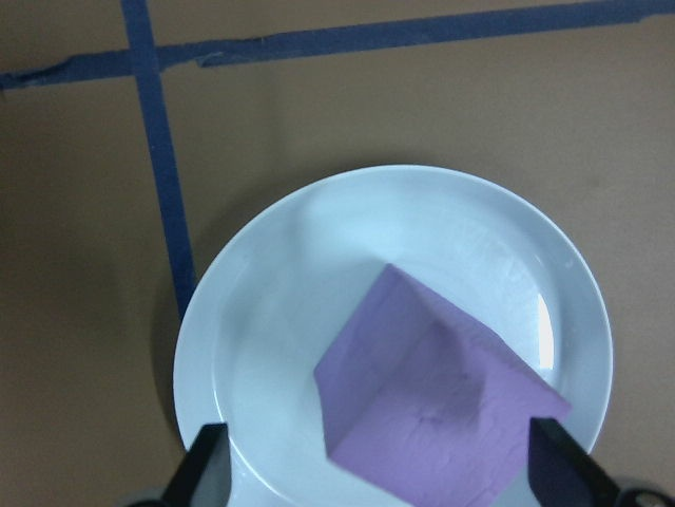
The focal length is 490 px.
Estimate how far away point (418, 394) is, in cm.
15.1
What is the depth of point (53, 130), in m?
0.20
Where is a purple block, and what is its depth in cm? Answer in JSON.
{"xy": [429, 401], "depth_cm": 15.1}
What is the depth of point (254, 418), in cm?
22.0
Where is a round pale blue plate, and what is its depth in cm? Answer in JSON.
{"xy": [280, 290], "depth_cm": 21.1}
